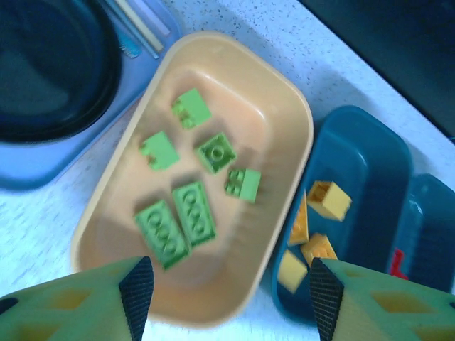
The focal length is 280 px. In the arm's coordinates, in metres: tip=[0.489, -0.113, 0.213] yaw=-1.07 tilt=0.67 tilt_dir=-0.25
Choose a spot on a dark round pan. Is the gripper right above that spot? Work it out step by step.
Dark round pan: pixel (60, 62)
Spot straight below the gripper: (136, 205)
Offset right in the image ≈ -0.063 m
Offset up in the image ≈ 0.126 m
Image right, in the arm's axes = (cos(yaw), sin(yaw)) = (cos(-1.07), sin(-1.07)) = (0.480, -0.877)
Image up, in the arm's axes = (-sin(yaw), cos(yaw)) = (0.877, 0.480)
Move = offset right × image right + offset up × image up = -0.063 × (0.480, -0.877) + 0.126 × (0.877, 0.480) = (0.080, 0.116) m
New position = tip + move = (0.489, -0.113) + (0.080, 0.116) = (0.569, 0.003) m
Distance to move = √(0.080² + 0.116²) = 0.141 m
Lined up (within 0.02 m)? 0.141 ≥ 0.02, so no
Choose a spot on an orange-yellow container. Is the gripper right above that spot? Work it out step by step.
Orange-yellow container: pixel (263, 114)
Spot straight below the gripper: (136, 205)
Offset right in the image ≈ 0.141 m
Offset up in the image ≈ 0.099 m
Image right, in the arm's axes = (cos(yaw), sin(yaw)) = (cos(-1.07), sin(-1.07)) = (0.480, -0.877)
Image up, in the arm's axes = (-sin(yaw), cos(yaw)) = (0.877, 0.480)
Move = offset right × image right + offset up × image up = 0.141 × (0.480, -0.877) + 0.099 × (0.877, 0.480) = (0.155, -0.076) m
New position = tip + move = (0.489, -0.113) + (0.155, -0.076) = (0.644, -0.189) m
Distance to move = √(0.155² + (-0.076)²) = 0.173 m
Lined up (within 0.02 m)? 0.173 ≥ 0.02, so no
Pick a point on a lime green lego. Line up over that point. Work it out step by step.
Lime green lego: pixel (190, 108)
Spot straight below the gripper: (136, 205)
Offset right in the image ≈ 0.044 m
Offset up in the image ≈ 0.092 m
Image right, in the arm's axes = (cos(yaw), sin(yaw)) = (cos(-1.07), sin(-1.07)) = (0.480, -0.877)
Image up, in the arm's axes = (-sin(yaw), cos(yaw)) = (0.877, 0.480)
Move = offset right × image right + offset up × image up = 0.044 × (0.480, -0.877) + 0.092 × (0.877, 0.480) = (0.102, 0.006) m
New position = tip + move = (0.489, -0.113) + (0.102, 0.006) = (0.591, -0.107) m
Distance to move = √(0.102² + 0.006²) = 0.102 m
Lined up to begin with (within 0.02 m)? 0.102 ≥ 0.02, so no
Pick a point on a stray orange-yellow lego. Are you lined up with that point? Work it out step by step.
Stray orange-yellow lego: pixel (318, 248)
Spot straight below the gripper: (136, 205)
Offset right in the image ≈ 0.211 m
Offset up in the image ≈ -0.062 m
Image right, in the arm's axes = (cos(yaw), sin(yaw)) = (cos(-1.07), sin(-1.07)) = (0.480, -0.877)
Image up, in the arm's axes = (-sin(yaw), cos(yaw)) = (0.877, 0.480)
Move = offset right × image right + offset up × image up = 0.211 × (0.480, -0.877) + (-0.062) × (0.877, 0.480) = (0.047, -0.215) m
New position = tip + move = (0.489, -0.113) + (0.047, -0.215) = (0.536, -0.328) m
Distance to move = √(0.047² + (-0.215)²) = 0.220 m
Lined up (within 0.02 m)? 0.220 ≥ 0.02, so no
